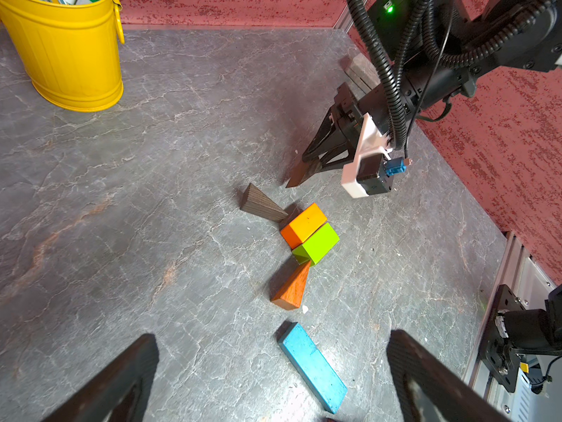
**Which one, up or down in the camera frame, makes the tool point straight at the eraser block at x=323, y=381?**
Down.

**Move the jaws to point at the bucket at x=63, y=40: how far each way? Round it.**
Left by 19 centimeters and up by 12 centimeters.

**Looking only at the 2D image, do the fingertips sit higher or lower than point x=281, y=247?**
Lower.

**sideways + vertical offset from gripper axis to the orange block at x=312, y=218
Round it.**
Right by 5 centimeters and down by 7 centimeters.

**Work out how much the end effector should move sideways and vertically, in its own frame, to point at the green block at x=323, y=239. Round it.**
Right by 7 centimeters and down by 9 centimeters.

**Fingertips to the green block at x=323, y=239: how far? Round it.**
About 24 centimeters.

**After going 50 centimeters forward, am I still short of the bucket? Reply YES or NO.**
NO.

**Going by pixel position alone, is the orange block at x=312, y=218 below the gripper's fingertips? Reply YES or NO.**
NO.

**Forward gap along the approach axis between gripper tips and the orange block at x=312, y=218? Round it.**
About 23 centimeters.

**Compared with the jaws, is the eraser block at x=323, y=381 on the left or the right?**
Right.

